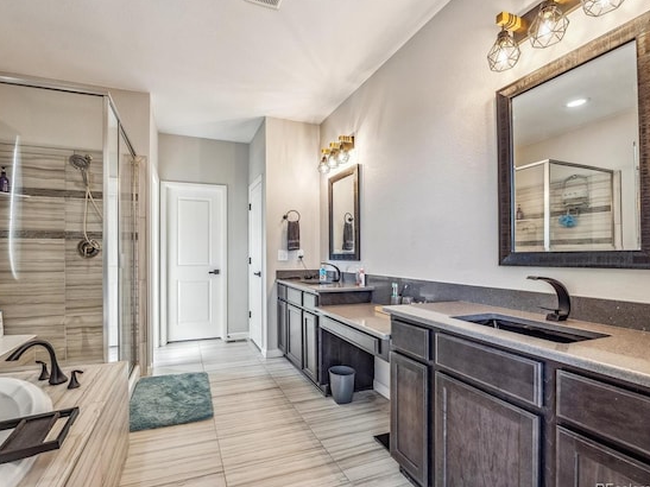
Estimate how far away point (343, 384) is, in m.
2.600
